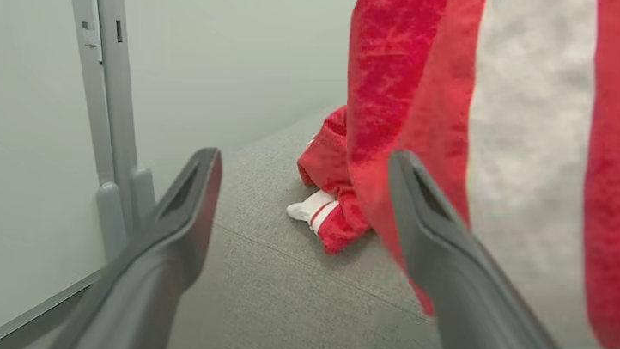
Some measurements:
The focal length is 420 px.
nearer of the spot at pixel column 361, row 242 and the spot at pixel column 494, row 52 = spot at pixel column 494, row 52
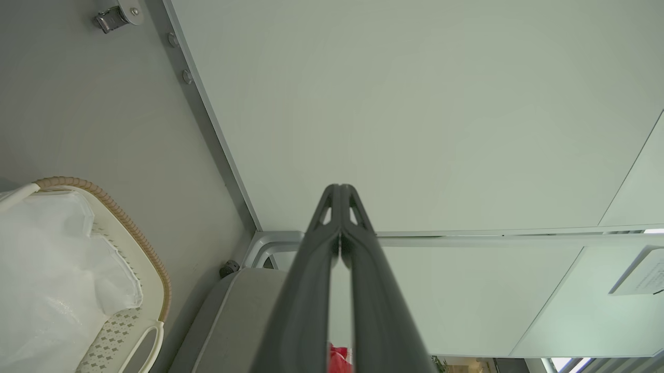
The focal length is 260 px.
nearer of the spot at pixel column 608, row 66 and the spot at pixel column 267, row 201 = spot at pixel column 608, row 66
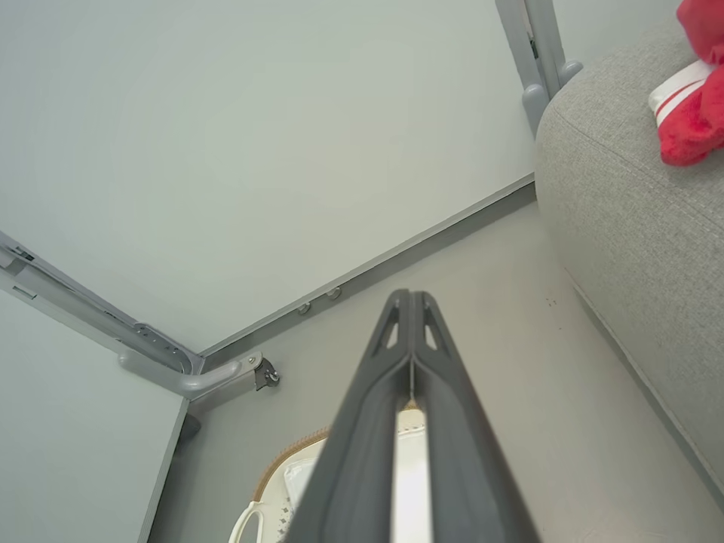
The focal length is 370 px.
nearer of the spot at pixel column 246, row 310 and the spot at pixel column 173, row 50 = spot at pixel column 173, row 50
